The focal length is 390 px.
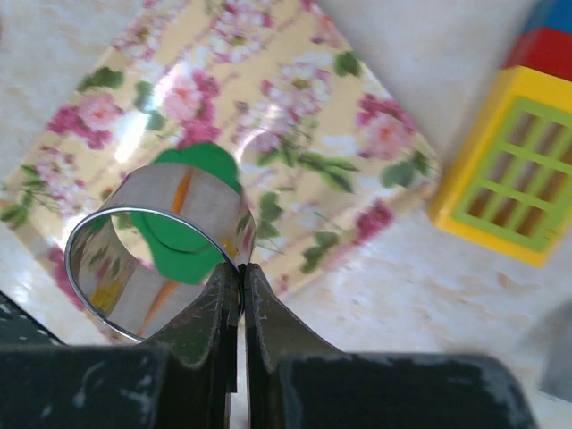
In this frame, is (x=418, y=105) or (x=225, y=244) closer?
(x=225, y=244)

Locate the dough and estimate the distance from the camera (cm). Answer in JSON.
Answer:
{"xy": [185, 246], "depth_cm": 29.4}

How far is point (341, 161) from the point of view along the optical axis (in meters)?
0.266

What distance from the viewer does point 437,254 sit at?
0.906 feet

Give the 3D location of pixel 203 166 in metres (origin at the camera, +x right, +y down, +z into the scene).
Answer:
(-0.060, -0.034, 0.276)

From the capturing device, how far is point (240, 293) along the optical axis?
0.117 meters

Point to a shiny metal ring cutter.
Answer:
(198, 201)

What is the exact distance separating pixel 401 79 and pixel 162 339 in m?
0.228

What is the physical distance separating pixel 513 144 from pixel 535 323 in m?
0.135

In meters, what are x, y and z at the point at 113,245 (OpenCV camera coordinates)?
(-0.076, 0.014, 0.164)

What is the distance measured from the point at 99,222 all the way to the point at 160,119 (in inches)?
6.02

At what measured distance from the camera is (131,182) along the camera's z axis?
5.49 inches

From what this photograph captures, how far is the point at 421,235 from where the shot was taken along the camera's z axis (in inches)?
10.80

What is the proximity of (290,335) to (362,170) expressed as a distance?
7.87 inches

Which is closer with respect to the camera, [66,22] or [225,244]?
[225,244]

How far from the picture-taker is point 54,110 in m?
0.289

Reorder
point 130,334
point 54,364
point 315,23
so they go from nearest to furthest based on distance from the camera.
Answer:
point 54,364 → point 130,334 → point 315,23

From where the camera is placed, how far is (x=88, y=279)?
0.146 metres

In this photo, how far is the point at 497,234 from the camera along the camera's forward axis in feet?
0.765
